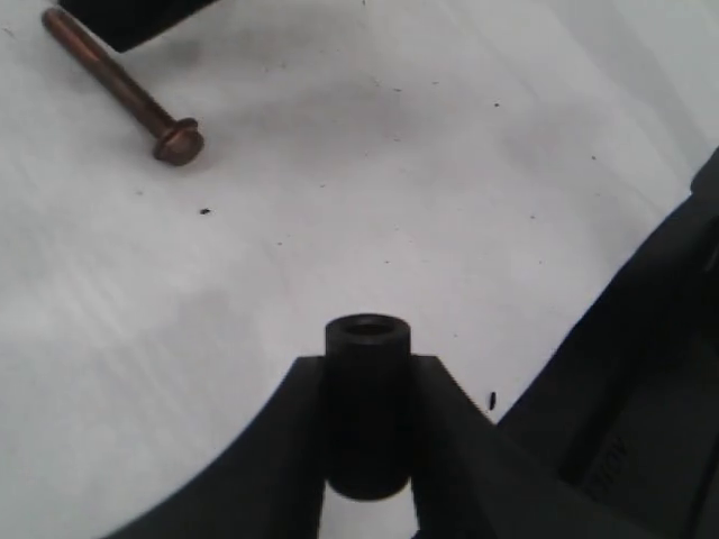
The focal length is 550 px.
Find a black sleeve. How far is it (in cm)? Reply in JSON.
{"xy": [369, 428], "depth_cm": 10.5}
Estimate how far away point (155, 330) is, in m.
0.179
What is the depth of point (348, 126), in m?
0.268
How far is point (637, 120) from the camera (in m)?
0.442
